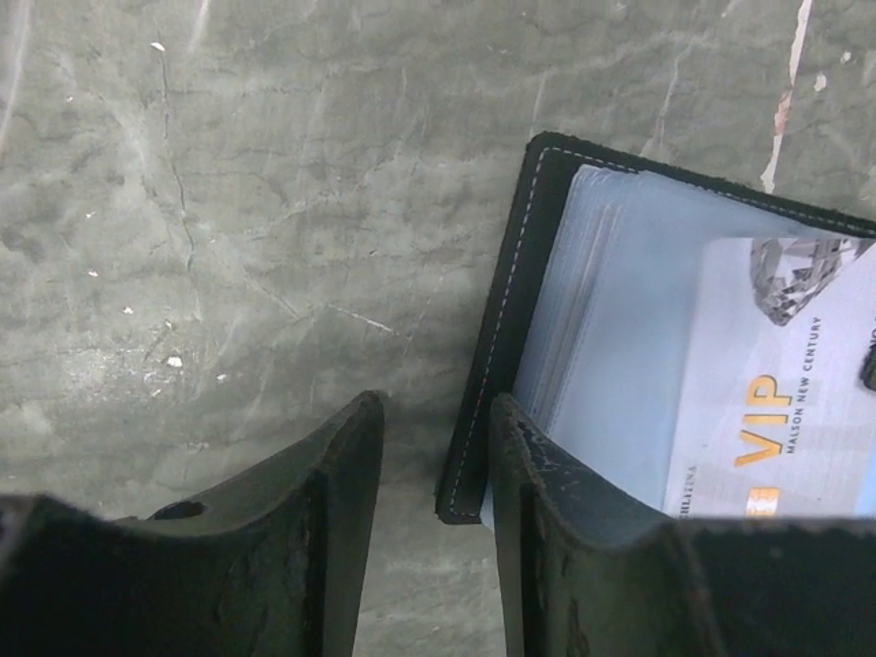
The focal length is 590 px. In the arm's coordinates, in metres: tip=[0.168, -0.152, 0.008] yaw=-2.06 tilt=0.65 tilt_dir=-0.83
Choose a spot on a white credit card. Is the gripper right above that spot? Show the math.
White credit card: at (800, 294)
Going straight down, the gripper lands at: (429, 392)
Error right in the image ≈ 0.088 m
Error up in the image ≈ 0.028 m
Image right, in the arm's axes = (cos(yaw), sin(yaw)) = (cos(-2.06), sin(-2.06)) = (-0.470, -0.883)
Image up, in the arm's axes = (-sin(yaw), cos(yaw)) = (0.883, -0.470)
Move = error right × image right + error up × image up = 0.088 × (-0.470, -0.883) + 0.028 × (0.883, -0.470) = (-0.017, -0.091) m
New position = tip + move = (0.168, -0.152) + (-0.017, -0.091) = (0.151, -0.243) m
Distance to move = √((-0.017)² + (-0.091)²) = 0.093 m
Lined up (within 0.02 m)? 0.093 ≥ 0.02, so no
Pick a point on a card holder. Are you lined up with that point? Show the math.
Card holder: at (559, 153)
Going straight down, the gripper lands at: (429, 392)
Error right in the image ≈ 0.030 m
Error up in the image ≈ 0.060 m
Image right, in the arm's axes = (cos(yaw), sin(yaw)) = (cos(-2.06), sin(-2.06)) = (-0.470, -0.883)
Image up, in the arm's axes = (-sin(yaw), cos(yaw)) = (0.883, -0.470)
Move = error right × image right + error up × image up = 0.030 × (-0.470, -0.883) + 0.060 × (0.883, -0.470) = (0.039, -0.055) m
New position = tip + move = (0.168, -0.152) + (0.039, -0.055) = (0.207, -0.207) m
Distance to move = √(0.039² + (-0.055)²) = 0.067 m
Lined up (within 0.02 m)? 0.067 ≥ 0.02, so no
